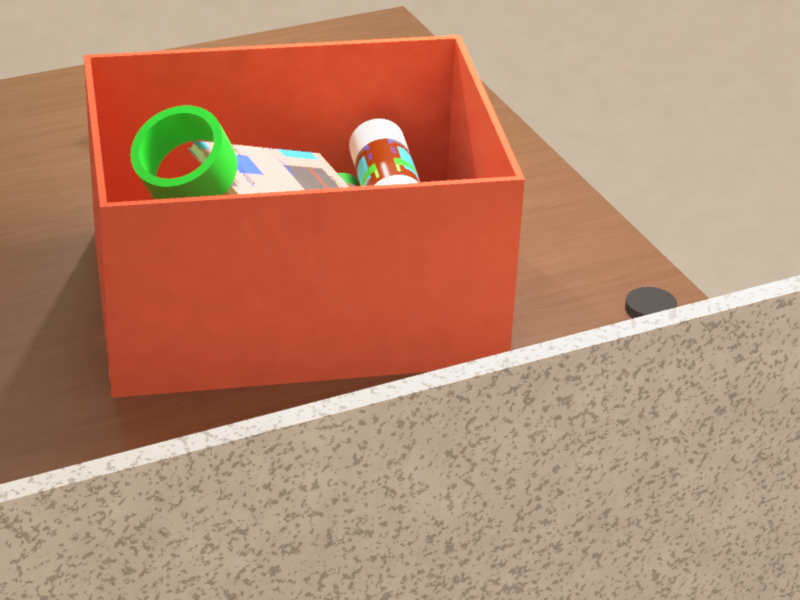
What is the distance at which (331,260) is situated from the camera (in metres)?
1.884

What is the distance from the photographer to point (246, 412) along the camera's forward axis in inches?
75.49

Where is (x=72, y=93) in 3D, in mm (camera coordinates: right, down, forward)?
(-404, -255, 2428)

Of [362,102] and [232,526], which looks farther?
[362,102]

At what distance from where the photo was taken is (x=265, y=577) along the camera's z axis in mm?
1652

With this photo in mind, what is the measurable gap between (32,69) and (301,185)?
8.307ft

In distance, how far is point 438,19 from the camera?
4.684m

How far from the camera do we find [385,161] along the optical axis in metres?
2.047

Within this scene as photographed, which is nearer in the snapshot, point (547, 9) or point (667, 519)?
point (667, 519)

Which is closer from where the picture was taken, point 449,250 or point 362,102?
point 449,250

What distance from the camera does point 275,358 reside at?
1.938 metres

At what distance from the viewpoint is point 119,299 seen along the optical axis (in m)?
1.865

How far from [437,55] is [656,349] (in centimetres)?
53.5

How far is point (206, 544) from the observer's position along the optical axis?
1.602 meters

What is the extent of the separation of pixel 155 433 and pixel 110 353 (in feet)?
0.294

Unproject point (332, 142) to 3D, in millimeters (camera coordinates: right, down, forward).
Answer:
(-74, -172, 2152)

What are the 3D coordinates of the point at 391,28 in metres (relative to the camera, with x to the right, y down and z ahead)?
(-0.011, -0.359, 2.603)

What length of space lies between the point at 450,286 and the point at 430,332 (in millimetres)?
57

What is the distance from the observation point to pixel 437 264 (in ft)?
6.264

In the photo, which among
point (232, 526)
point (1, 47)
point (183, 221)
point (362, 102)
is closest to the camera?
point (232, 526)

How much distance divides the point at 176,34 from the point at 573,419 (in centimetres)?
302.1

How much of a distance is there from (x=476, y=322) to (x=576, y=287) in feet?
0.651

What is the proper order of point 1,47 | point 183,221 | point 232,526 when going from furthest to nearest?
1. point 1,47
2. point 183,221
3. point 232,526
